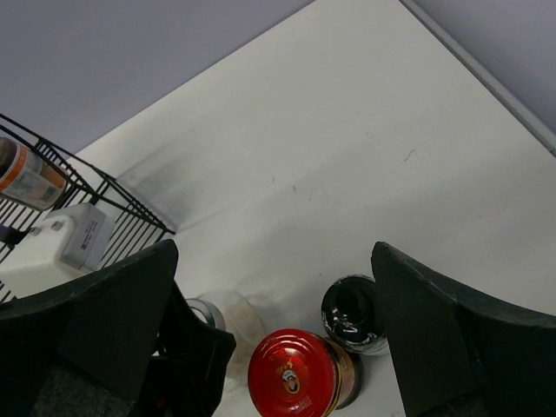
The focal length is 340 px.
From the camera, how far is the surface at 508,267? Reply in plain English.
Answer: The surface at 508,267 has a depth from the camera of 33.2 centimetres.
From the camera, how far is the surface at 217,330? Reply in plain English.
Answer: The surface at 217,330 has a depth from the camera of 26.0 centimetres.
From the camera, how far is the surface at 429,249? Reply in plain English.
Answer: The surface at 429,249 has a depth from the camera of 36.4 centimetres.
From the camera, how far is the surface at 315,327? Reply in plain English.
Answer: The surface at 315,327 has a depth from the camera of 37.7 centimetres.
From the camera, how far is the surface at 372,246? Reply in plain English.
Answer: The surface at 372,246 has a depth from the camera of 38.8 centimetres.
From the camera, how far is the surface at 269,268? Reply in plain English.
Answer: The surface at 269,268 has a depth from the camera of 42.5 centimetres.
